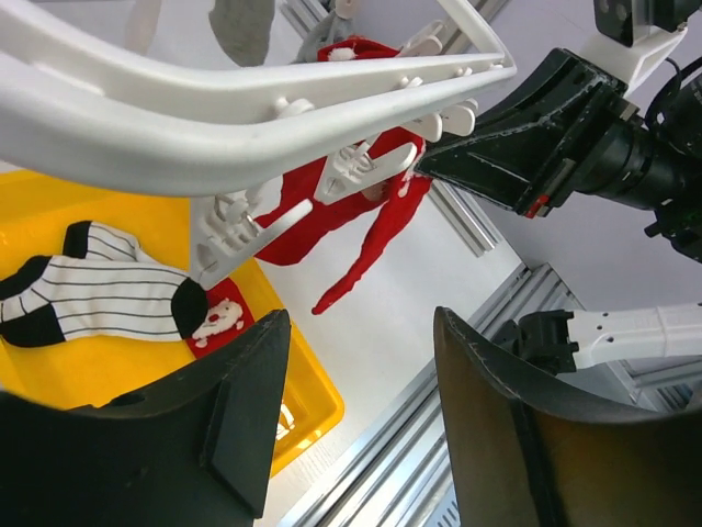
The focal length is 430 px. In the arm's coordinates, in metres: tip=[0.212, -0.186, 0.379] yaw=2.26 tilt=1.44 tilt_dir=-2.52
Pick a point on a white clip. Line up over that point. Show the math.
White clip: pixel (352, 170)
Spot straight below the gripper: (188, 453)
Error right in the picture ≈ 0.030 m
Error up in the picture ≈ 0.141 m
Picture right, in the arm's axes = (cos(yaw), sin(yaw)) = (cos(2.26), sin(2.26)) = (-0.636, 0.772)
Picture up, in the arm's axes = (-sin(yaw), cos(yaw)) = (-0.772, -0.636)
Move = error right * picture right + error up * picture up = 0.030 * (-0.636, 0.772) + 0.141 * (-0.772, -0.636) = (-0.128, -0.067) m
New position = tip + move = (0.212, -0.186) + (-0.128, -0.067) = (0.084, -0.253) m
Length of the move = sqrt((-0.128)^2 + (-0.067)^2) = 0.144 m
Lined up to begin with (within 0.02 m)? 0.144 >= 0.02, so no
